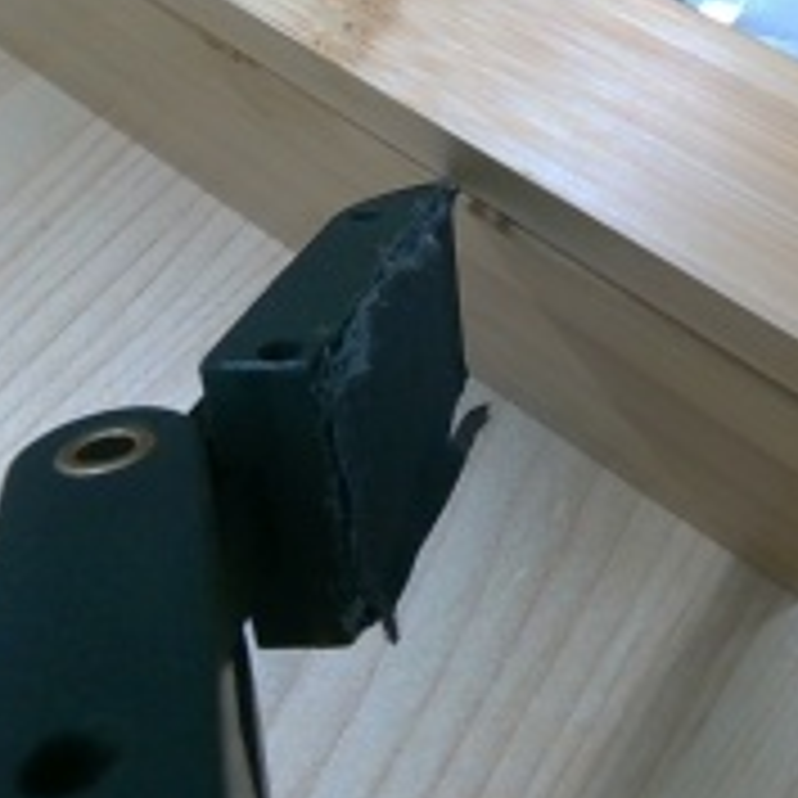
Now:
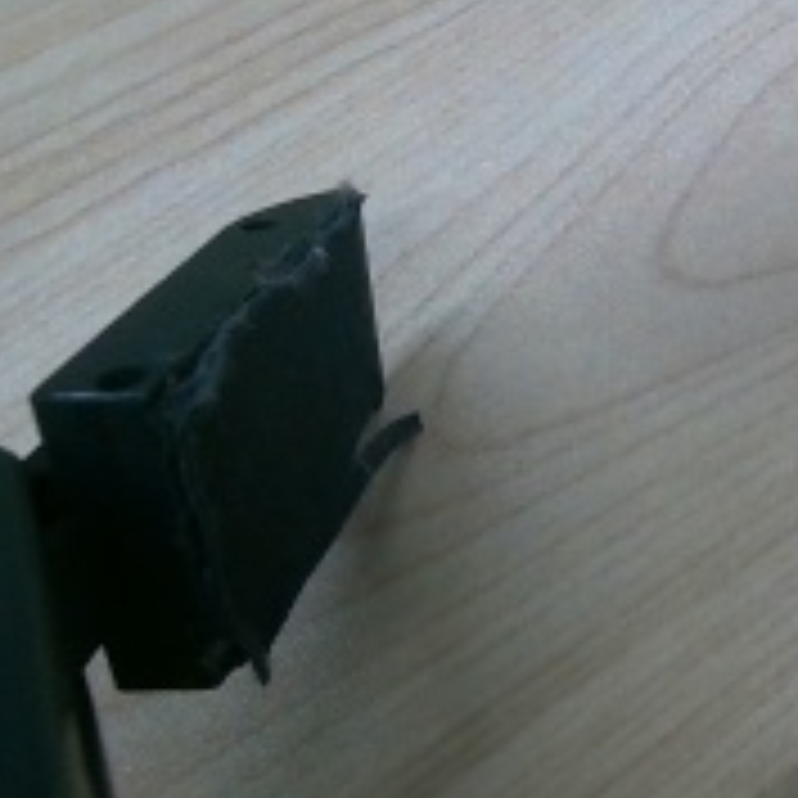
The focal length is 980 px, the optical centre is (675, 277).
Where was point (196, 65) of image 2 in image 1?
out of view
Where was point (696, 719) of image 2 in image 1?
out of view
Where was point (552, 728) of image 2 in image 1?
out of view
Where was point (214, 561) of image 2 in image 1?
on the gripper
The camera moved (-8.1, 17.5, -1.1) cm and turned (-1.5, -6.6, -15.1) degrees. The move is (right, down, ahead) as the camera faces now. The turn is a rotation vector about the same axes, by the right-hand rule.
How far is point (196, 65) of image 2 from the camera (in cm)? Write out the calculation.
Same point in image 1: out of view, so can't triangulate
Estimated depth ≈ 11.8 cm
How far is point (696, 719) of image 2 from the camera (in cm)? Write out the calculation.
Same point in image 1: out of view, so can't triangulate
Estimated depth ≈ 8.8 cm
